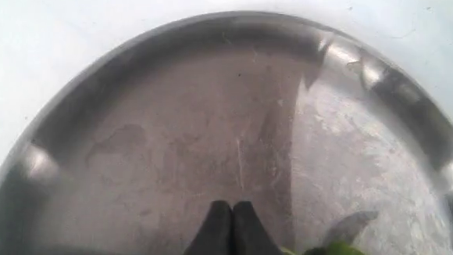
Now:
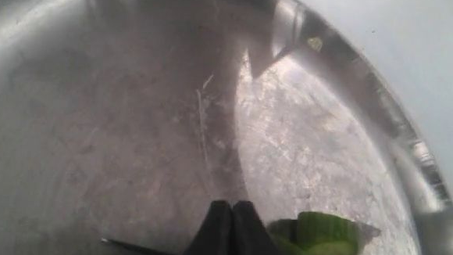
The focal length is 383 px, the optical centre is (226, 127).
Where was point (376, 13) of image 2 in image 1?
out of view
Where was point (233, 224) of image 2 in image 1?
on the gripper
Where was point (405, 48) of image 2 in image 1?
out of view
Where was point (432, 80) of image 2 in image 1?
out of view
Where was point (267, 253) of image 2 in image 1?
on the gripper
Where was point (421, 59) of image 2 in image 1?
out of view
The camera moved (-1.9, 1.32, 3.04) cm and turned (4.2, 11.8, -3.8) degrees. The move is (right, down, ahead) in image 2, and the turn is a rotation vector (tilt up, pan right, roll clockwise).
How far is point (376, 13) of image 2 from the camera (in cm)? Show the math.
In image 1: out of view, so can't triangulate
Depth by eye ≈ 28.6 cm
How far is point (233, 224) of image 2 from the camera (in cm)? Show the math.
In image 1: it moves with the camera, so can't triangulate
Depth by eye ≈ 9.9 cm
